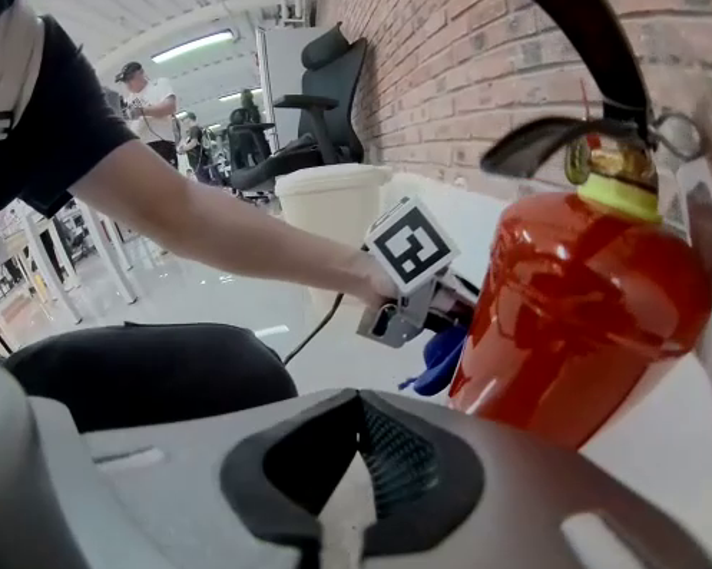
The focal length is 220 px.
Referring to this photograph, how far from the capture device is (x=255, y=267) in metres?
0.222

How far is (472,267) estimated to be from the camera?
45.0cm

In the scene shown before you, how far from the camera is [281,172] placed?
27.82 inches

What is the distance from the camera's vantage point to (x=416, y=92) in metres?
0.526

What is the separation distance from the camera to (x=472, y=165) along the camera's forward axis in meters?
0.415

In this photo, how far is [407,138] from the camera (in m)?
0.669

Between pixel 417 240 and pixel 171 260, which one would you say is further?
pixel 171 260

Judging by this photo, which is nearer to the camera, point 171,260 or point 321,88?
point 321,88

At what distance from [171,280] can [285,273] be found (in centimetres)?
127.3

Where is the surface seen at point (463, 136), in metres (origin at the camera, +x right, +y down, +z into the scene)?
(0.248, -0.343, 0.411)

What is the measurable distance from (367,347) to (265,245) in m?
0.400

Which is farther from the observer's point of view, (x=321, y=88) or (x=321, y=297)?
(x=321, y=88)

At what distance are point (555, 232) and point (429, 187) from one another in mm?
623

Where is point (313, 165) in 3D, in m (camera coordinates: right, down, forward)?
(-0.170, -0.466, 0.776)

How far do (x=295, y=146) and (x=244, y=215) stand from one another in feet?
2.582

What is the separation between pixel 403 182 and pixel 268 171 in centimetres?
49.8

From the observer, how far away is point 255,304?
29.55 inches

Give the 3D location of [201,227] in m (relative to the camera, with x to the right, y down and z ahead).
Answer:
(-0.158, -0.058, 0.190)

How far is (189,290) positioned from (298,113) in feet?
4.554

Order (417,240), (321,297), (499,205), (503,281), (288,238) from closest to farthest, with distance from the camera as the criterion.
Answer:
(503,281) < (417,240) < (288,238) < (499,205) < (321,297)

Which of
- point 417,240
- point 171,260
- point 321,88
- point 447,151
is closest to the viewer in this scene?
point 417,240

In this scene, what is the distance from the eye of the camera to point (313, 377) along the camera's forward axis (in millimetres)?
475

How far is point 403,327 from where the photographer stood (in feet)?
0.792
